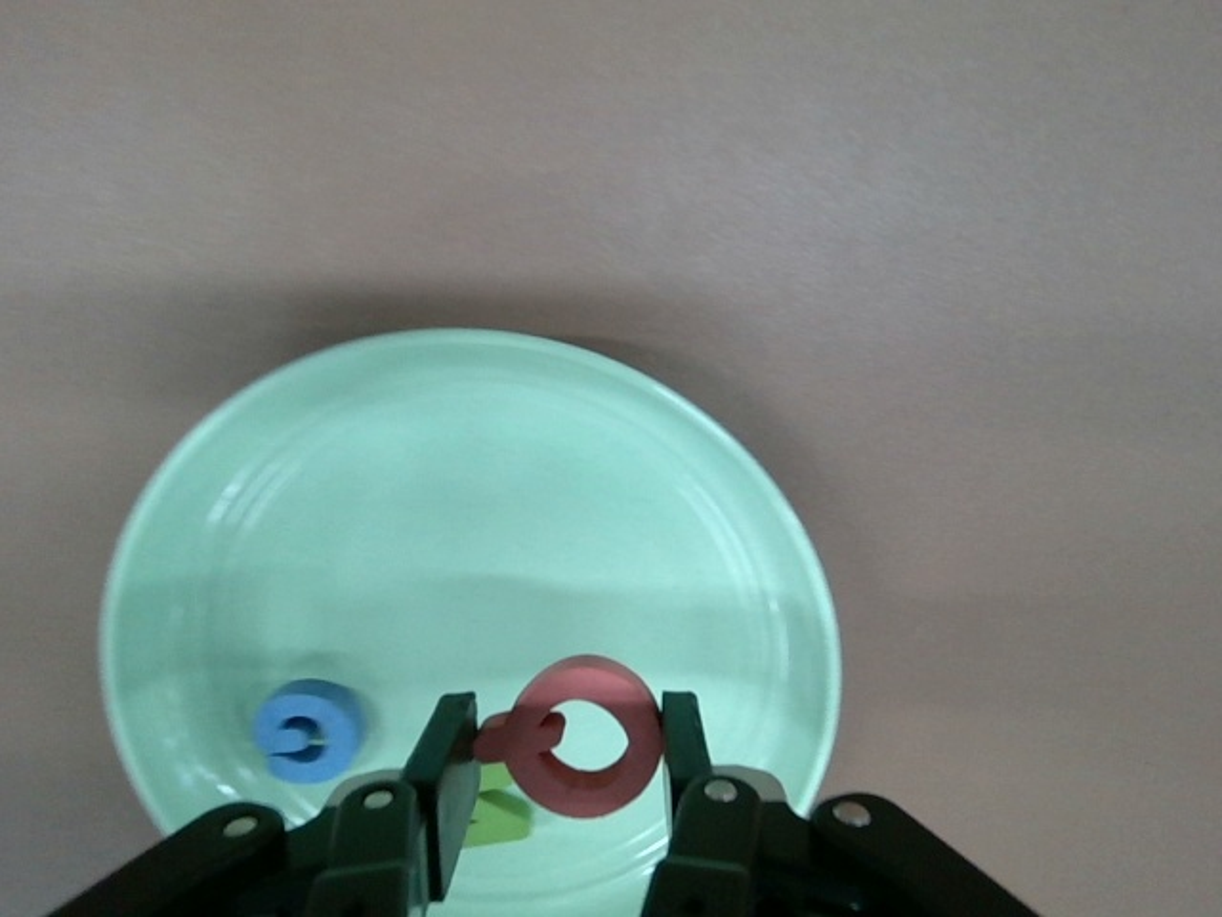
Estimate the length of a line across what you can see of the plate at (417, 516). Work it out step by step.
Real size ≈ 18.3 cm
Edges: (106, 586), (818, 562)
Size in the image = √((818 − 106)² + (586 − 562)²) = 712 px
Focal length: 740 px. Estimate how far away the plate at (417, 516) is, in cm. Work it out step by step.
Distance from the camera = focal length × real size / size in the image = 740 × 18.3 / 712 = 19.0 cm
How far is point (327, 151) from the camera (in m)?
0.190
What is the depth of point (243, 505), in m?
0.203
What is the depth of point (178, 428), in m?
0.208
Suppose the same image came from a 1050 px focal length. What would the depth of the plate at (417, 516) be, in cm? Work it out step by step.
Distance from the camera = focal length × real size / size in the image = 1050 × 18.3 / 712 = 27.0 cm
